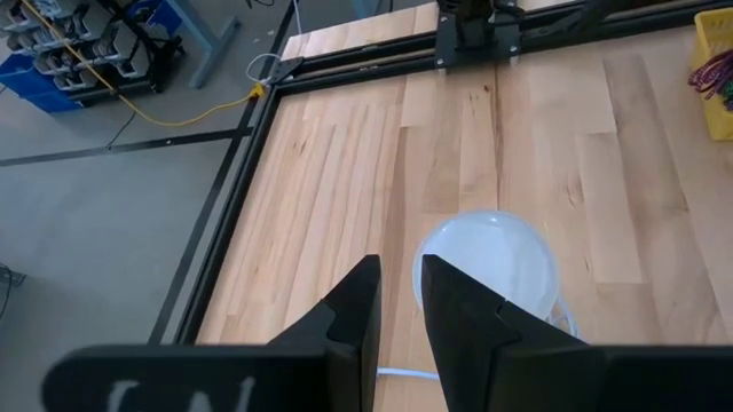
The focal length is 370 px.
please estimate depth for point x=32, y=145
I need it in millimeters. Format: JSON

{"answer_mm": 3057}

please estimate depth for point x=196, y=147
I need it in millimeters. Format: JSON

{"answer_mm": 2270}

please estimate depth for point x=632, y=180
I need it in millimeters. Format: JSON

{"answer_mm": 408}

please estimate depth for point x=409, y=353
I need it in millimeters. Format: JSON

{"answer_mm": 397}

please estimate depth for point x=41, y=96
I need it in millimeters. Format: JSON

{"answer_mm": 3047}

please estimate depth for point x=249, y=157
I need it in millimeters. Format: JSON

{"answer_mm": 631}

